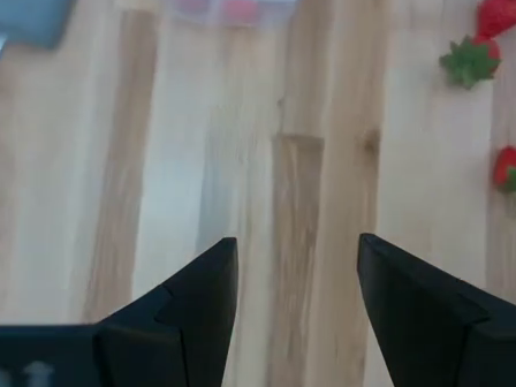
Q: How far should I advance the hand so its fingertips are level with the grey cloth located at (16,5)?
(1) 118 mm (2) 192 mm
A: 2
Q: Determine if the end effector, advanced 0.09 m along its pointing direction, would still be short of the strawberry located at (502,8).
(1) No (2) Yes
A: 2
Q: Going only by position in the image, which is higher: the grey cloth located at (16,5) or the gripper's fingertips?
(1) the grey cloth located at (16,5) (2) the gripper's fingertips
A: 1
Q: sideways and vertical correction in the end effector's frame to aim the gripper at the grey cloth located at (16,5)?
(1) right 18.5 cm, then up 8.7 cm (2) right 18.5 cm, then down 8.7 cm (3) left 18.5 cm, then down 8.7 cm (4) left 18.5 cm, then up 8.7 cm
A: 4
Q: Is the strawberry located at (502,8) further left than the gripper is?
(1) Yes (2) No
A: 2
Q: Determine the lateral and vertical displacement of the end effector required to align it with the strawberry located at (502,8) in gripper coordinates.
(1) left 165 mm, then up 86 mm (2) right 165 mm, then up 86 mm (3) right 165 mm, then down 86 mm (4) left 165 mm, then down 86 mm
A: 2
